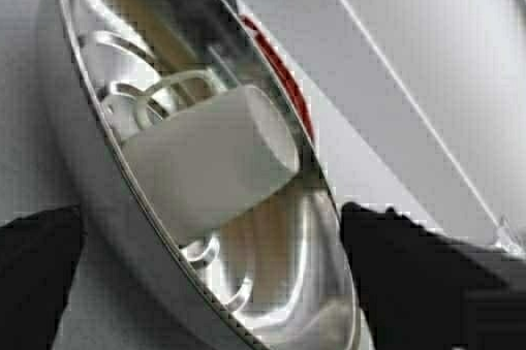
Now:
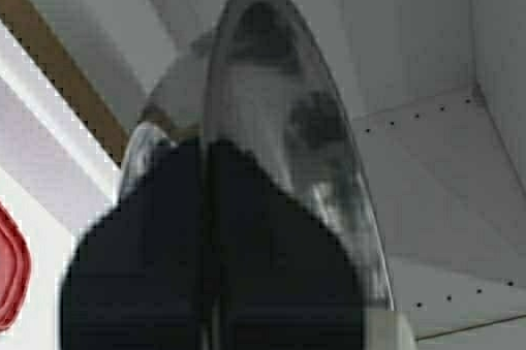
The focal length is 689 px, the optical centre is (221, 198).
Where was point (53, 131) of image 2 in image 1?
[340, 10]
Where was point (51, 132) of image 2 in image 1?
[338, 12]
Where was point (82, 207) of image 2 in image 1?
[363, 104]
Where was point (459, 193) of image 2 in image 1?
out of view
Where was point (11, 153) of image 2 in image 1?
[299, 45]
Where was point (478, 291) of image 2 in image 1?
out of view
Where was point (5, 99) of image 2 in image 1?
out of view
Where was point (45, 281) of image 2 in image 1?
[366, 169]
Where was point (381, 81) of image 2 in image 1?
out of view
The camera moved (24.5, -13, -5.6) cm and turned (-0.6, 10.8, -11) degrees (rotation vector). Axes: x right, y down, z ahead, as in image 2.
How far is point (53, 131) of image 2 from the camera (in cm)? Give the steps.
In image 1: (340, 10)
Lens distortion: small
With the camera's turn undone = (340, 10) rotated by (0.6, -10.8, 11) degrees = (244, 19)
Disparity in x = 244 - 53 = 191 px
Pixels from centre = 244 - 221 = 23 px
Depth = (focal length · move right - pixels from centre · move ahead) / disparity = (689 · 24.5 - 23 · (-5.6)) / 191 = (16880.5 - (-128.8)) / 191 = 17009.3 / 191 = 89.1 cm
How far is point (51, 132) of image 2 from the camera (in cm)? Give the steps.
In image 1: (338, 12)
Lens distortion: small
With the camera's turn undone = (338, 12) rotated by (0.6, -10.8, 11) degrees = (241, 21)
Disparity in x = 241 - 51 = 190 px
Pixels from centre = 241 - 221 = 20 px
Depth = (focal length · move right - pixels from centre · move ahead) / disparity = (689 · 24.5 - 20 · (-5.6)) / 190 = (16880.5 - (-112)) / 190 = 16992.5 / 190 = 89.4 cm
